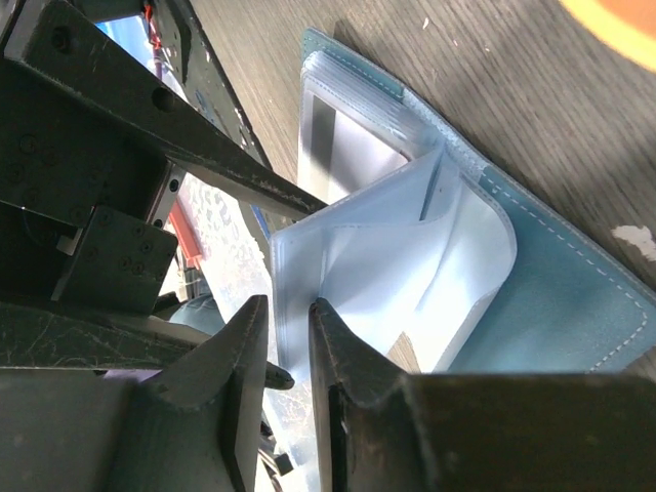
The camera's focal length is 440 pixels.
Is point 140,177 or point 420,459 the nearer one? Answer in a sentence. Point 420,459 is nearer the lens.
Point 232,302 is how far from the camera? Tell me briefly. Approximately 645 millimetres.
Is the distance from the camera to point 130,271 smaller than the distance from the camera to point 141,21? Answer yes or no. yes
